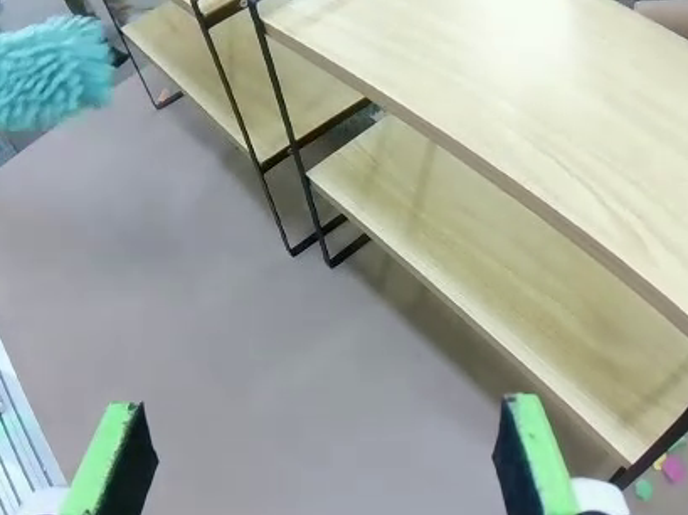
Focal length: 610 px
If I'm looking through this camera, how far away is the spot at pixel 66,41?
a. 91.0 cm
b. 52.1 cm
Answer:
b
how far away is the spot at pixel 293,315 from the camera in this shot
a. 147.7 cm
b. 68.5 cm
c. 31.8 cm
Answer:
b
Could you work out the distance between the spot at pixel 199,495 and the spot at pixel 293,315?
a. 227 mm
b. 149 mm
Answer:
a
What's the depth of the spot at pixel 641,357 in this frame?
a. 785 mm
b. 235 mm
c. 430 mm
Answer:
c
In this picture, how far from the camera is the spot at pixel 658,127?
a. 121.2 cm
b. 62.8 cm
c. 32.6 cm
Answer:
c
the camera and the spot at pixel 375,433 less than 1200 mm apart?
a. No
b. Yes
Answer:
b
